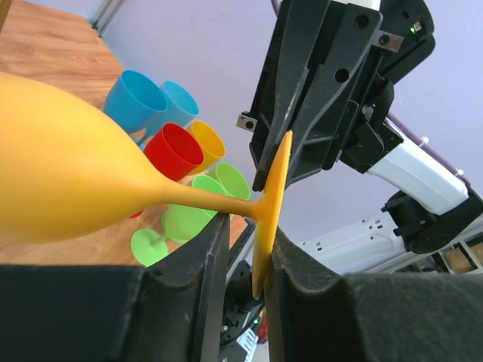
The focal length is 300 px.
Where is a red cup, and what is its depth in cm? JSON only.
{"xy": [167, 152], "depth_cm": 43.2}
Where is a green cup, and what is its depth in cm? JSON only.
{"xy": [182, 222], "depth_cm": 42.8}
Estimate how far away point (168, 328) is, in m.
0.042
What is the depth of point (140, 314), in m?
0.032
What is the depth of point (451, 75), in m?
0.621
